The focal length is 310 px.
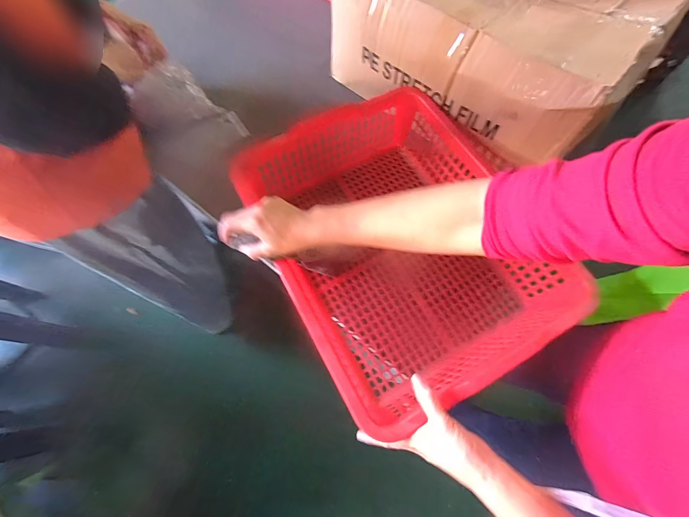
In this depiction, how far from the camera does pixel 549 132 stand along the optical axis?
1.563 ft

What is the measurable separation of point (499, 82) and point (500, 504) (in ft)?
1.753

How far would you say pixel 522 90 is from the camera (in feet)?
1.469

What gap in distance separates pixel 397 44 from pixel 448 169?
23.4cm

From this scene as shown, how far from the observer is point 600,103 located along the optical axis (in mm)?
415

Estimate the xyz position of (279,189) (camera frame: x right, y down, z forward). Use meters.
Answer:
(-0.120, -0.127, 0.564)

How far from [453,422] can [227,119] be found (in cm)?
70.5

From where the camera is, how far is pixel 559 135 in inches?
18.68

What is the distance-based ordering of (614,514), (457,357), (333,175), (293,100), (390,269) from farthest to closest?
(293,100)
(333,175)
(390,269)
(457,357)
(614,514)

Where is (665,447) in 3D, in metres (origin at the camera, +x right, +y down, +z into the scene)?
(0.325, 0.192, 0.310)

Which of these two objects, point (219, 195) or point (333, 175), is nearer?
point (333, 175)

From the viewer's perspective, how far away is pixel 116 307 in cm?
126.8

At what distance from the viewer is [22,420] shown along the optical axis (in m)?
1.062

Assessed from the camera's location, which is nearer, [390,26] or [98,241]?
[390,26]

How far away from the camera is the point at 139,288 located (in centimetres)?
74.1

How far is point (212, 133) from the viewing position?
2.217ft

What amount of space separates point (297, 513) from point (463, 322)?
4.888 feet

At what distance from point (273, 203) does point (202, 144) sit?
0.387 m

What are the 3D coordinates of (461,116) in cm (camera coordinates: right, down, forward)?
(20.8, -25.1, 54.3)

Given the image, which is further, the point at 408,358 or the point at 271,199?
the point at 408,358

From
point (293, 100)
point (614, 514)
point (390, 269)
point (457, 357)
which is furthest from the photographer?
point (293, 100)

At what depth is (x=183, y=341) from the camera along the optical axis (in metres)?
1.520

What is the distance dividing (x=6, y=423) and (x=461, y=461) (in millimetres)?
1495
